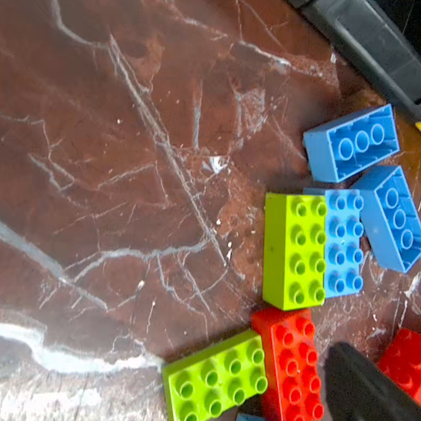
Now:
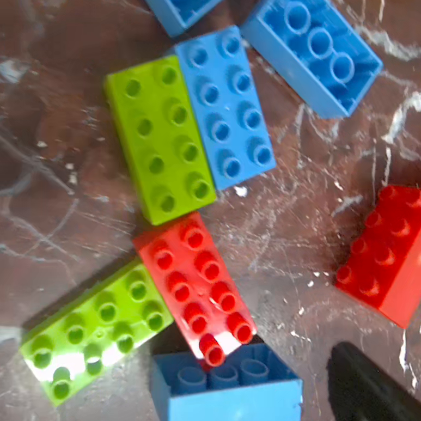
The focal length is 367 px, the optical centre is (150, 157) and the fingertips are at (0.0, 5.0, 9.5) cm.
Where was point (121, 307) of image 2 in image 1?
[243, 366]
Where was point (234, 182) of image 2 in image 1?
[335, 295]
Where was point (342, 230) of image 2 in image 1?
[370, 352]
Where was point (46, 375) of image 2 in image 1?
[178, 405]
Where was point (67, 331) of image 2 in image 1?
[206, 373]
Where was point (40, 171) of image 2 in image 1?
[211, 241]
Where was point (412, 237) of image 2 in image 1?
out of view
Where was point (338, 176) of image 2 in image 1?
[376, 310]
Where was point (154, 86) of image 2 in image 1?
[311, 213]
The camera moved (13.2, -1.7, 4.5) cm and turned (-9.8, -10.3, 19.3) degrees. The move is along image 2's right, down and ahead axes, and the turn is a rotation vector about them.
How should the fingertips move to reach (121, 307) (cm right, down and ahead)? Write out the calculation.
Match in image 1: (243, 366)
Lens distortion: small
With the camera's turn undone = (243, 366) rotated by (9.8, 10.3, -19.3) degrees = (362, 251)
Parallax in x = 362 - 121 = 241 px
Pixels from centre = 362 - 150 = 212 px
Depth = (focal length * move right - pixels from centre * move ahead) / parallax = (367 * 13.2 - 212 * 4.5) / 241 = (4844.4 - 954) / 241 = 3890.4 / 241 = 16.1 cm
Right of the camera ~ -1.3 cm
Down from the camera ~ 6.2 cm
Offset = (right, down, depth) - fingertips = (-1.3, 6.2, 16.1) - (0.0, 5.0, 9.5) = (-1.3, 1.2, 6.6) cm
Would the fingertips close on that exact spot? no
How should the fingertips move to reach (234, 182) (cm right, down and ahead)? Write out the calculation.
Match in image 1: (335, 295)
Lens distortion: small
With the camera's turn undone = (335, 295) rotated by (9.8, 10.3, -19.3) degrees = (447, 156)
Parallax in x = 447 - 234 = 213 px
Pixels from centre = 447 - 150 = 297 px
Depth = (focal length * move right - pixels from centre * move ahead) / parallax = (367 * 13.2 - 297 * 4.5) / 213 = (4844.4 - 1336.5) / 213 = 3507.9 / 213 = 16.5 cm
Right of the camera = (x - centre x) * depth / focal length = (234 - 150) * 16.5 / 367 = 3.8 cm
Down from the camera = (y - centre y) * depth / focal length = (182 - 157) * 16.5 / 367 = 1.1 cm
Offset = (right, down, depth) - fingertips = (3.8, 1.1, 16.5) - (0.0, 5.0, 9.5) = (3.8, -3.9, 7.0) cm
Would the fingertips close on that exact spot? no
